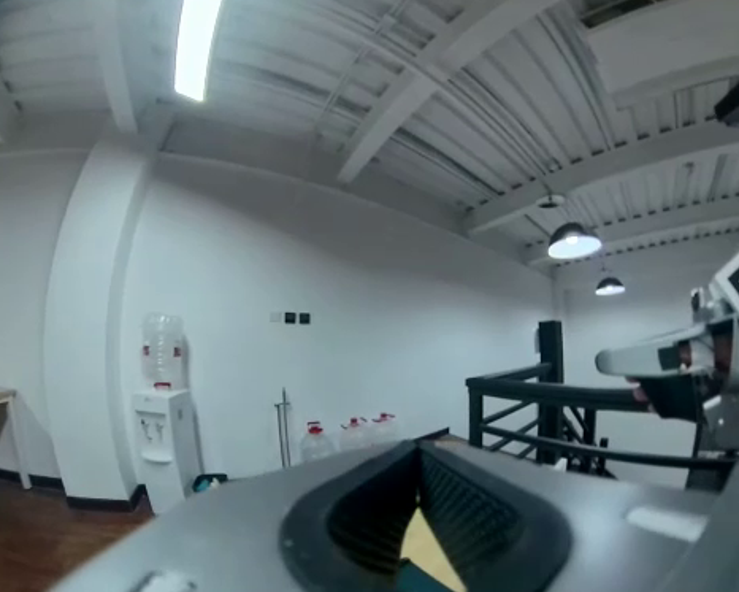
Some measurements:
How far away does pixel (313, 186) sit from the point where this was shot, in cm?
Approx. 206.0 cm
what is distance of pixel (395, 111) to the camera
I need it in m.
Approx. 1.435 m
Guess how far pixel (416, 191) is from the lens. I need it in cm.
Approx. 260.9 cm
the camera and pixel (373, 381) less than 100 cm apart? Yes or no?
No
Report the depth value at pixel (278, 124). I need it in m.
Approx. 1.791 m
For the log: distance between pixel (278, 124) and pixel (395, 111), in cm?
Approx. 100.3 cm
